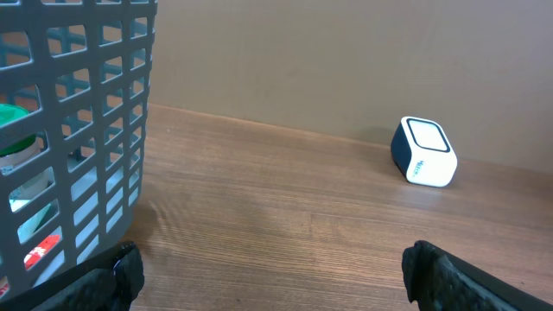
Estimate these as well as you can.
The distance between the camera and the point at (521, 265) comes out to 37.6 centimeters.
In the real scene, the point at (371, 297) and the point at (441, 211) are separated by 24.2 centimeters, point to point.
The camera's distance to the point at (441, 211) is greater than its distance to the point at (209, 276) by 17.4 centimeters.
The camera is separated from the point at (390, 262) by 34.0 centimeters.
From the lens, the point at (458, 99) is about 59.6 centimeters away.
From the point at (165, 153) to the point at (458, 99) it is 59.9 centimeters.
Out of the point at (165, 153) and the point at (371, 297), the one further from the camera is the point at (165, 153).
